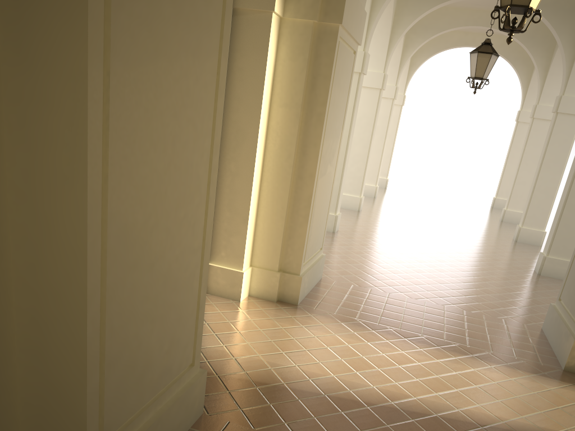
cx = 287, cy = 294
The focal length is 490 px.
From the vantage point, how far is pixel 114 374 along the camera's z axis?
2.81m

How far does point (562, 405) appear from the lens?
17.3 ft

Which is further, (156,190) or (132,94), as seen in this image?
(156,190)

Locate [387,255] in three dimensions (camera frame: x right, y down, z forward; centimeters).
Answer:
(215, -83, 1052)

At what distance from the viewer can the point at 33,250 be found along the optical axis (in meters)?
2.42

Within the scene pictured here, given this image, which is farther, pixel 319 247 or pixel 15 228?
pixel 319 247

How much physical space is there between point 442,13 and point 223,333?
51.7 ft

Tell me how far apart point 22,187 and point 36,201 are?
0.09 m

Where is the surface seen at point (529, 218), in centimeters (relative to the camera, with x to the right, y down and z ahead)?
(690, -217, 1404)

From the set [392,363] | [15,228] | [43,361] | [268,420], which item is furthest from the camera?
[392,363]

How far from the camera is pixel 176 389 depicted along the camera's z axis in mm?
3689

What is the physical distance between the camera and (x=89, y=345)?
2513mm

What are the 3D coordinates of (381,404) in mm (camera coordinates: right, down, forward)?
(913, 1078, 4772)

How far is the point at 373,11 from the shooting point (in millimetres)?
10306

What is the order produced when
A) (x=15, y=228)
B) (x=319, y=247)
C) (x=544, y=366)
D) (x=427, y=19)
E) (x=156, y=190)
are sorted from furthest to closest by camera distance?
(x=427, y=19) > (x=319, y=247) > (x=544, y=366) > (x=156, y=190) > (x=15, y=228)

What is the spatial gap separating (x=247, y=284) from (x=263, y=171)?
61.3 inches

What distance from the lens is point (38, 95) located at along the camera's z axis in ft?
7.09

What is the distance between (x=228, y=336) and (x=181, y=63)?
3.47 meters

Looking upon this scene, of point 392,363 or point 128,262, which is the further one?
point 392,363

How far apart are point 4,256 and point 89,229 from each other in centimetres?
50

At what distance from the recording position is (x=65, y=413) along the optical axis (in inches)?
106

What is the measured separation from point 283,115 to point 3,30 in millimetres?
4406

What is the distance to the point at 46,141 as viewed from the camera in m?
2.22
